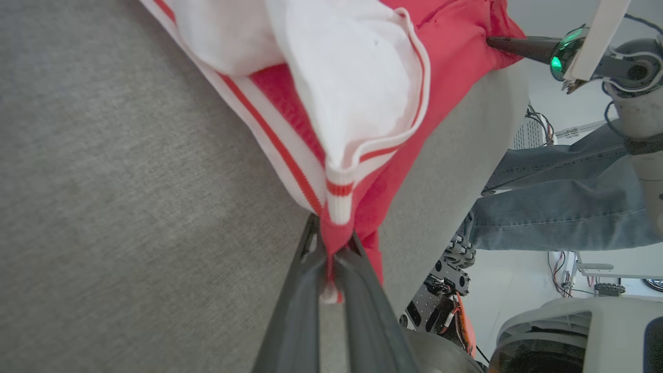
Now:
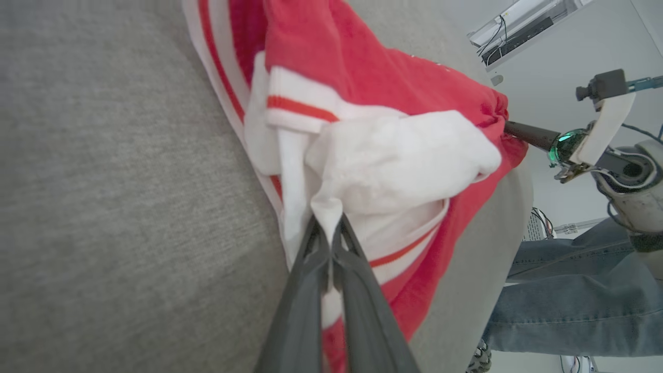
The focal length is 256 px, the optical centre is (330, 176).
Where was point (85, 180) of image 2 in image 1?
[68, 133]
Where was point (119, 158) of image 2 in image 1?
[91, 110]
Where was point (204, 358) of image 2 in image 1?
[197, 256]
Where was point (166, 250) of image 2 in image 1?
[149, 182]
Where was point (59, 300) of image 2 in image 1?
[76, 225]
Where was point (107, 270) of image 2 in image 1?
[106, 201]
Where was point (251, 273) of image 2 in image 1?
[225, 194]
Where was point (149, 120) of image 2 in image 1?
[107, 72]
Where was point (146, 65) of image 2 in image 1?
[91, 17]
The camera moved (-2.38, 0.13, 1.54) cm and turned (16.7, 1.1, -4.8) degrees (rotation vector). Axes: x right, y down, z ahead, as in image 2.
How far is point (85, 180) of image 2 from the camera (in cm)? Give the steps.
Same point in image 1: (68, 133)
Lens distortion: too large to triangulate
Depth by eye ≈ 7.7 cm
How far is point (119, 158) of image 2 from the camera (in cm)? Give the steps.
Same point in image 1: (91, 110)
Lens distortion: too large to triangulate
Depth by eye ≈ 8.3 cm
